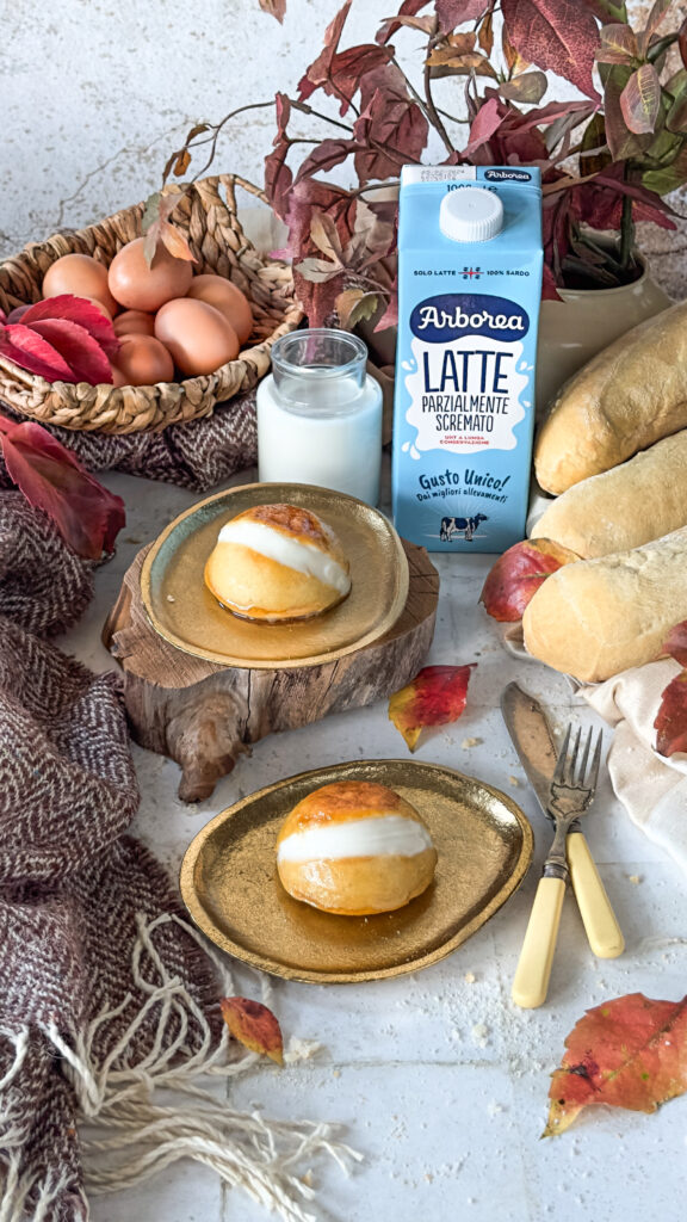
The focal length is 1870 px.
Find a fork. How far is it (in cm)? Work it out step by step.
Position in the image: (556, 866)
Edges: (527, 1008), (581, 729)
Apparent size = sqrt((581 - 527)**2 + (1008 - 729)**2) = 284 px
Physical size ~ 12.1 cm
Distance = focal length * physical size / apparent size = 1870 * 12.1 / 284 = 79.7 cm
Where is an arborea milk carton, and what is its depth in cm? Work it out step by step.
Position in the image: (468, 353)
Edges: (459, 548), (475, 166)
Apparent size = sqrt((475 - 459)**2 + (548 - 166)**2) = 382 px
Physical size ~ 19.4 cm
Distance = focal length * physical size / apparent size = 1870 * 19.4 / 382 = 95.0 cm
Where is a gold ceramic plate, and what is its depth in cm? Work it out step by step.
Position in the image: (357, 940)
Edges: (189, 907), (531, 849)
Apparent size = sqrt((531 - 189)**2 + (907 - 849)**2) = 347 px
Physical size ~ 15.0 cm
Distance = focal length * physical size / apparent size = 1870 * 15.0 / 347 = 80.8 cm
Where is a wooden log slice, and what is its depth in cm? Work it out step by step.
Position in the image: (252, 697)
Edges: (128, 709), (431, 643)
Apparent size = sqrt((431 - 128)**2 + (709 - 643)**2) = 310 px
Physical size ~ 14.6 cm
Distance = focal length * physical size / apparent size = 1870 * 14.6 / 310 = 88.1 cm
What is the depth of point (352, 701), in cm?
90.7
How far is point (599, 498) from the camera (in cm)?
95.5
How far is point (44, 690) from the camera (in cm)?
90.8
